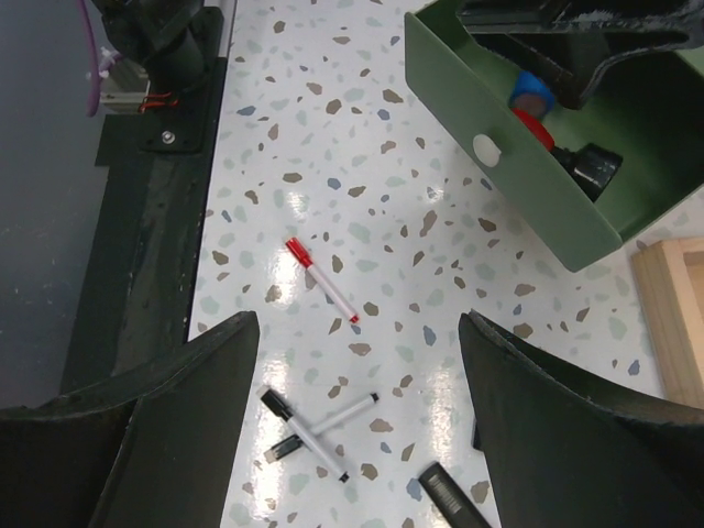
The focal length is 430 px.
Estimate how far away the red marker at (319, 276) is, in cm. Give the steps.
Actual size ≈ 10.4 cm
Edges: (290, 240), (357, 322)
Size in pixels = √((357 − 290)² + (322 − 240)²) = 106 px
Distance from the camera = focal length × actual size / size in pixels = 430 × 10.4 / 106 = 42.2 cm
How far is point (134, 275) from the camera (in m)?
0.435
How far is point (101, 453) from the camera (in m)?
0.062
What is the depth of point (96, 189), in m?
0.462
